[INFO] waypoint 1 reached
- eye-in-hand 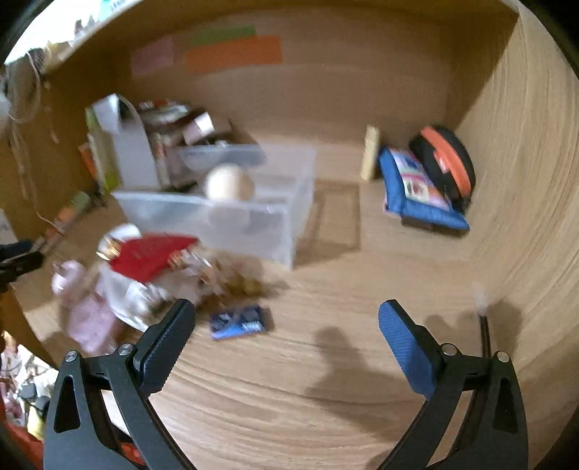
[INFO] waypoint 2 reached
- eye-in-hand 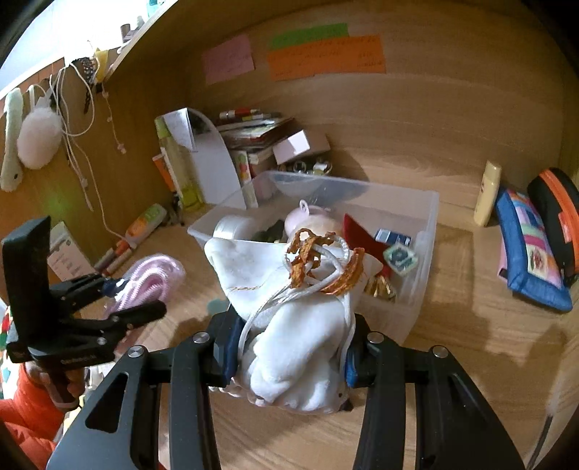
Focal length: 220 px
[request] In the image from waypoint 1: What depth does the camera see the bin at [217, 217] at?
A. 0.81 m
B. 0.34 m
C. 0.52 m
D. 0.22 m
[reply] D.
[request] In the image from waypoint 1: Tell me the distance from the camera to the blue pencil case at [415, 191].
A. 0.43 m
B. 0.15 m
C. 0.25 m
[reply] C.
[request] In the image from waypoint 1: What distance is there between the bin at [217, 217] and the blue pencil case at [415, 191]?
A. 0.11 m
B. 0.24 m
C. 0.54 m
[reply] B.
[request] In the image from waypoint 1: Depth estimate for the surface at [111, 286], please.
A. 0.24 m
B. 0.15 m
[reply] B.
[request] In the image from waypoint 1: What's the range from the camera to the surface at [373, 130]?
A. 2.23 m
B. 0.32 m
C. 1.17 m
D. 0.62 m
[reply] B.
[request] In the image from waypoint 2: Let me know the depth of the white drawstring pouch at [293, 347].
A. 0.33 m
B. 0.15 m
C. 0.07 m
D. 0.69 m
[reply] C.
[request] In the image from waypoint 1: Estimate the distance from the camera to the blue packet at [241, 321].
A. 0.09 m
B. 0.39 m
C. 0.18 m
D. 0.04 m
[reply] C.
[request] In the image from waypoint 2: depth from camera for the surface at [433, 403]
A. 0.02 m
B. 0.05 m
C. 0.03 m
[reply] B.
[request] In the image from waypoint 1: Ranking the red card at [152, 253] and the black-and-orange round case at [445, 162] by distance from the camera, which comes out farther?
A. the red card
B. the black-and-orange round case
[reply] B.
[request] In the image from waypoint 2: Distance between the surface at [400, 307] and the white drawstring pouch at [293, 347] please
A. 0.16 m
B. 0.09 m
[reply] B.
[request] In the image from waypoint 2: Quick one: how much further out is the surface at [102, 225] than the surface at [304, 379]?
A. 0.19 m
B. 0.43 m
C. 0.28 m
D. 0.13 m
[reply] C.
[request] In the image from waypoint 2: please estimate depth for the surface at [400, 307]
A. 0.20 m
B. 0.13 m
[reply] B.
